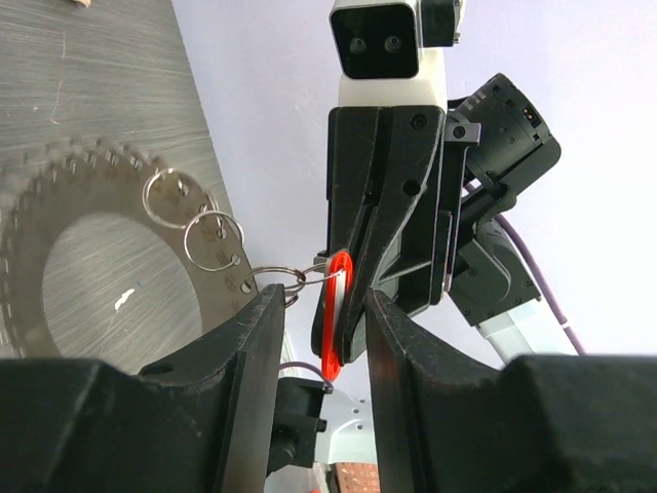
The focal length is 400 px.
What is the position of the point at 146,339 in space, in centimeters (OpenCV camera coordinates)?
(-18.6, 9.3, 40.8)

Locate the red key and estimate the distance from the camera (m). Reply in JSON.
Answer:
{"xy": [331, 319], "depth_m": 0.141}

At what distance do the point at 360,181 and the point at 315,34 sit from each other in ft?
1.635

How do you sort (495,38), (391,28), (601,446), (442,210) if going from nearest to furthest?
(601,446)
(391,28)
(442,210)
(495,38)

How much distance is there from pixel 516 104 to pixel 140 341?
1.267 feet

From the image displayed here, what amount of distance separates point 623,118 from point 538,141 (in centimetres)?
42.8

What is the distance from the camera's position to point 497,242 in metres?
0.285

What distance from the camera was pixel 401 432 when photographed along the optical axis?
0.074 meters

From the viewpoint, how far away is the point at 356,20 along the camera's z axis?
0.188 m

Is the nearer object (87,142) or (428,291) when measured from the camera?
(428,291)

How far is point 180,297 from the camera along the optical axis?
1.558ft

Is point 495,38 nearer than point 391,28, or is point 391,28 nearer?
point 391,28

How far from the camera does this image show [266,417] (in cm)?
10.5

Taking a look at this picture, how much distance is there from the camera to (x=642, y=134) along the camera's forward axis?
0.553m

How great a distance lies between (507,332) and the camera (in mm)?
309

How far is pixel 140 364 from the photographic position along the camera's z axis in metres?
0.395

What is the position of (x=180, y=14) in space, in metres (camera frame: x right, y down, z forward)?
(-0.223, -0.349, 0.596)

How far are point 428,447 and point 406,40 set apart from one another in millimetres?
186

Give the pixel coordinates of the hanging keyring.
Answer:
[187,244]
